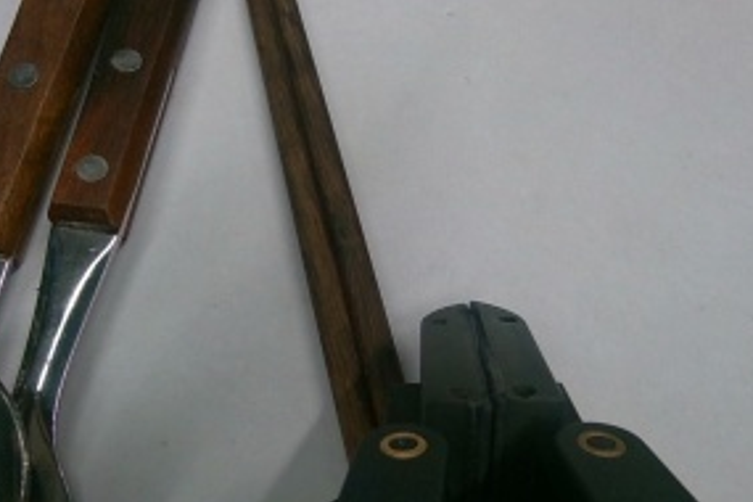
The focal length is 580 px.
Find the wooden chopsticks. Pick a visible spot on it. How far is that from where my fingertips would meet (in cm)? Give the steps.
Where the fingertips would meet: pixel (463, 352), depth ≈ 11.4 cm
Wooden chopsticks: pixel (318, 196), depth ≈ 12.2 cm
Forward = object depth − fingertip depth = 12.2 − 11.4 = 0.8 cm
Right of the fingertips ≈ -3.0 cm
Down from the fingertips ≈ -3.2 cm
Total distance = √(forward² + right² + down²) = √(0.8² + (-3.0)² + (-3.2)²) = 4.5 cm
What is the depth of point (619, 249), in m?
0.13
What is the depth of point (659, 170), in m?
0.14
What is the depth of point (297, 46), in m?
0.14
